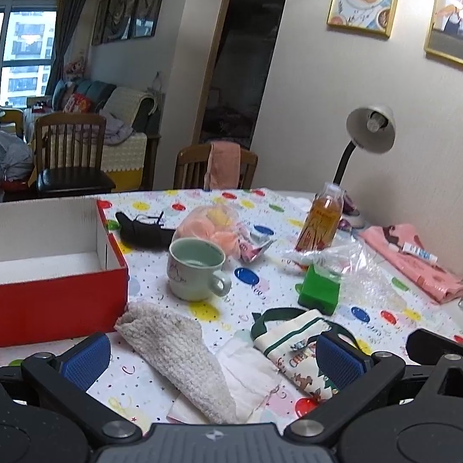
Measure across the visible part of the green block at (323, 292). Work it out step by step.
True size ~ 6.9 cm
Opposite edges: (302, 283), (338, 299)
Size in pixels = sqrt((338 - 302)**2 + (299 - 283)**2) = 39 px
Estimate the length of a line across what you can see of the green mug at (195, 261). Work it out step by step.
True size ~ 10.3 cm
Opposite edges: (191, 237), (202, 300)
Size in pixels = sqrt((202 - 191)**2 + (300 - 237)**2) = 64 px
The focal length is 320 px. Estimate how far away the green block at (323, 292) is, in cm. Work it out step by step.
Distance from the camera = focal length * true size / size in pixels = 320 * 6.9 / 39 = 56.6 cm
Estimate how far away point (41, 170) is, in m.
1.657
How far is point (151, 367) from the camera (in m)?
0.372
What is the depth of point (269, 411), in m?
0.347
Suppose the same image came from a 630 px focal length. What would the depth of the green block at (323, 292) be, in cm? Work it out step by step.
Distance from the camera = focal length * true size / size in pixels = 630 * 6.9 / 39 = 111.5 cm
